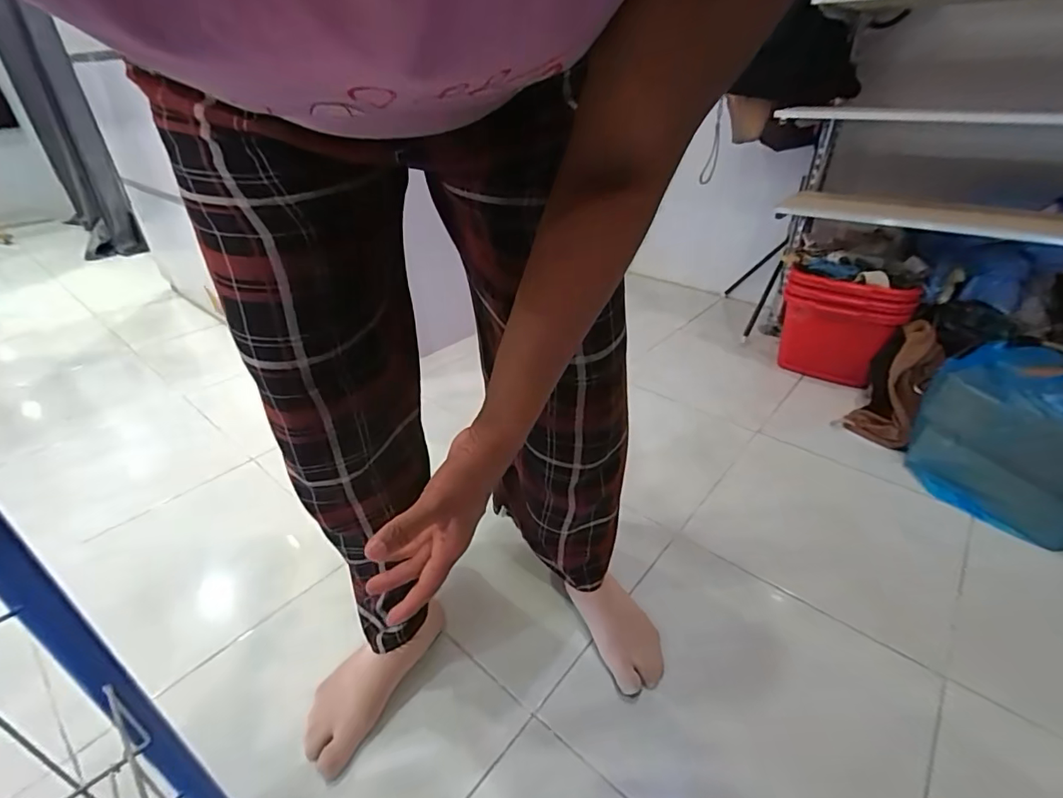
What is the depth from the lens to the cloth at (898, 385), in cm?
113.0
